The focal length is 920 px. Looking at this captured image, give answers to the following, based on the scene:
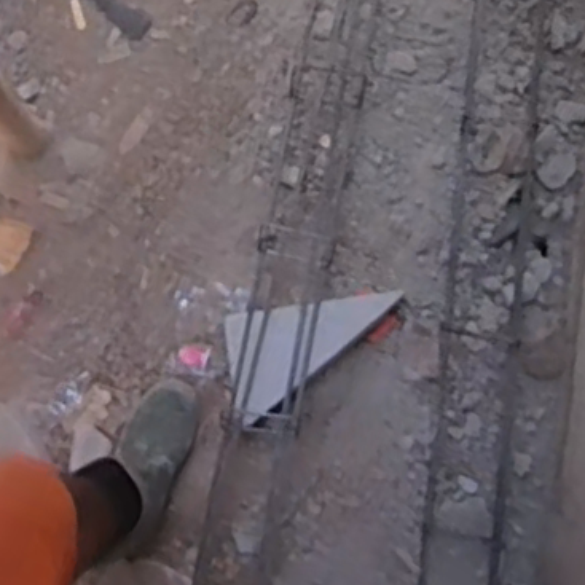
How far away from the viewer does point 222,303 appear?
145.5 cm

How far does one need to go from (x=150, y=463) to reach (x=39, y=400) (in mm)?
205

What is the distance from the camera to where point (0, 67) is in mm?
1481

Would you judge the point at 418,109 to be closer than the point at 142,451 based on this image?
No

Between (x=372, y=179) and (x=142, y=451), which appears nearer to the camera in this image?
(x=142, y=451)

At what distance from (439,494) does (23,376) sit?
64.9 cm

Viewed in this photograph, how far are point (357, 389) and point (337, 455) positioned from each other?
0.341 ft

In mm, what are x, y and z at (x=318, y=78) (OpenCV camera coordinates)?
(42, -353, 1490)

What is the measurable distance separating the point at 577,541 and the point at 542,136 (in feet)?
2.131

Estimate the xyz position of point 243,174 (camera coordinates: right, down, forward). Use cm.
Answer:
(-8.1, -19.3, 147.4)

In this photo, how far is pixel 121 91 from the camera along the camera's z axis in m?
1.495

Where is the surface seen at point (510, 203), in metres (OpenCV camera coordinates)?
(0.353, -0.146, 1.490)

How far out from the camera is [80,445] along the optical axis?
139.7cm

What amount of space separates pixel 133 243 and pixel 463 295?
53.0 centimetres

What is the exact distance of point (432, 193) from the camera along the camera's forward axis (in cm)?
146.4

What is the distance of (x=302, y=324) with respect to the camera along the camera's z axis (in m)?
1.395

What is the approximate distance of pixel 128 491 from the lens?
1.093 metres

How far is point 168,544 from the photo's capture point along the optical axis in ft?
4.525

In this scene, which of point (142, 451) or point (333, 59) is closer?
point (142, 451)

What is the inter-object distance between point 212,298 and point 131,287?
13.0cm

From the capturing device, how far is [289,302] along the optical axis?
1411 mm
